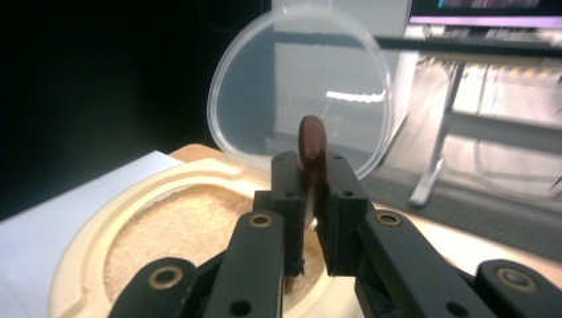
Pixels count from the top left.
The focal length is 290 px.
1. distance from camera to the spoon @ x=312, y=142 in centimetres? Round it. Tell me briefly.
Estimated at 9 cm.
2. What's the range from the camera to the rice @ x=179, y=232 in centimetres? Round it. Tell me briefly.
Approximately 21 cm.
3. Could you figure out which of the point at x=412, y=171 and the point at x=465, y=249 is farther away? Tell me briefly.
The point at x=412, y=171 is farther.
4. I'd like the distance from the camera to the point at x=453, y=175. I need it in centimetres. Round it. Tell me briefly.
That's 169 cm.
